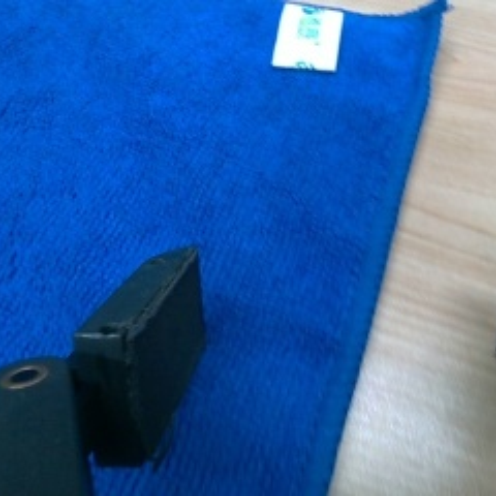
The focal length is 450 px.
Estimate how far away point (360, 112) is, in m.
0.137
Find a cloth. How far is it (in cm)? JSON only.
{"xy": [32, 156], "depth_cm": 12.8}
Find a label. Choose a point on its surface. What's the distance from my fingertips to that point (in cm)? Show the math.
Where the fingertips would meet: at (348, 282), depth ~ 11.2 cm
Label: at (308, 38), depth ~ 15.2 cm
Ahead = object depth - fingertip depth = 15.2 - 11.2 = 4.0 cm
Right of the fingertips ~ -1.0 cm
Down from the fingertips ~ -8.0 cm
Distance = sqrt(ahead**2 + right**2 + down**2) = sqrt(4.0**2 + (-1.0)**2 + (-8.0)**2) = 9.0 cm
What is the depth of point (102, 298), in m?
0.108
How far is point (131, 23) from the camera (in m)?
0.156
